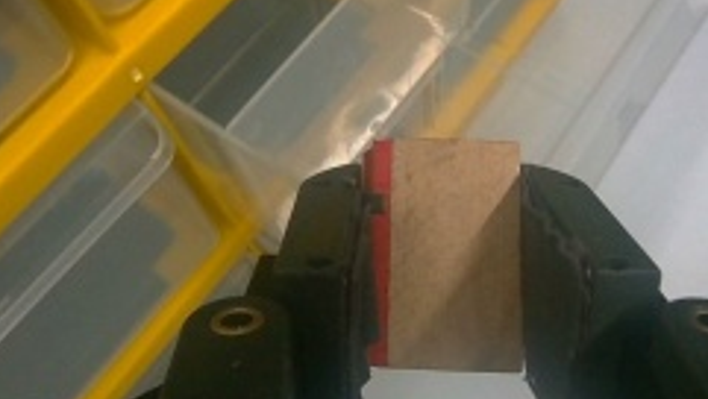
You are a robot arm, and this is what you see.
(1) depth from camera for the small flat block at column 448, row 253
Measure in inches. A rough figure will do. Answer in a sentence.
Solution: The small flat block at column 448, row 253 has a depth from the camera of 4 inches.
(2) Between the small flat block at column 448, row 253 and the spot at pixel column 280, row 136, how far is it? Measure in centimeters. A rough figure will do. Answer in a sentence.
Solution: The Euclidean distance from the spot at pixel column 280, row 136 to the small flat block at column 448, row 253 measures 10 centimeters.
